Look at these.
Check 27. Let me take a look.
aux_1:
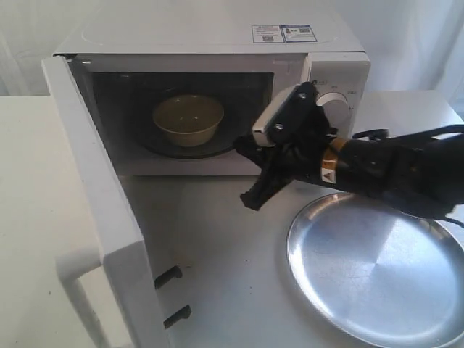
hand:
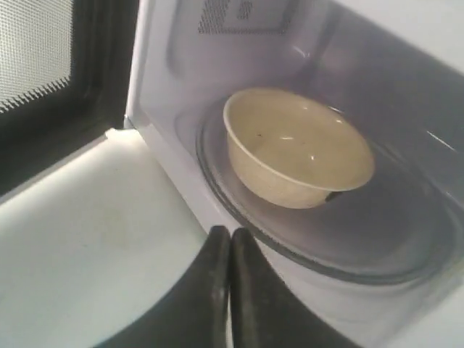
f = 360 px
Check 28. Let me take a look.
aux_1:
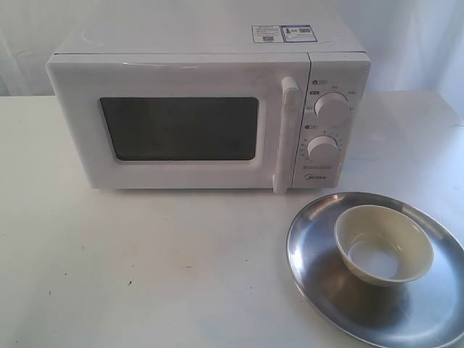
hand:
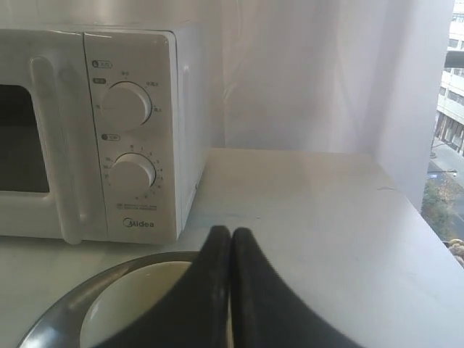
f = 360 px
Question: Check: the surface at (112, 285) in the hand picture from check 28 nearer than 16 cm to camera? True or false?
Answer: false

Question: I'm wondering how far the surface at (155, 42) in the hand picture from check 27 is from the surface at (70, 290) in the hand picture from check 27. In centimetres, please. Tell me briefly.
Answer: I get 20.2 cm.

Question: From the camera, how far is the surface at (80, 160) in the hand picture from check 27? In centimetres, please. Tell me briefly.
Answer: Depth: 34.4 cm.

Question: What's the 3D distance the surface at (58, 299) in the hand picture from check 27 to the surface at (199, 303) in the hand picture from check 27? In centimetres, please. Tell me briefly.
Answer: Best guess: 21.2 cm.

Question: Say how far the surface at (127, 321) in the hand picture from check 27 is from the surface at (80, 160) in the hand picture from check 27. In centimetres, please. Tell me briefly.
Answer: Roughly 16.3 cm.

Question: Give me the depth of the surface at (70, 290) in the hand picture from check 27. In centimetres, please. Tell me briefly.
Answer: I'd say 24.8 cm.

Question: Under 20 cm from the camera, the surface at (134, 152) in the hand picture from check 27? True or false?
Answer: false

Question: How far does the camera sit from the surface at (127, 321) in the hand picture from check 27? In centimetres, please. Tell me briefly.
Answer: Depth: 24.9 cm.

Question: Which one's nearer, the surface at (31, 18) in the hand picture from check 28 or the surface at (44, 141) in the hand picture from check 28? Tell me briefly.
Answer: I'd say the surface at (44, 141) in the hand picture from check 28.

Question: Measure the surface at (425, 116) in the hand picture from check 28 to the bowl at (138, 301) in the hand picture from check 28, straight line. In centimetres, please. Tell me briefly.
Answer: Roughly 79.2 cm.

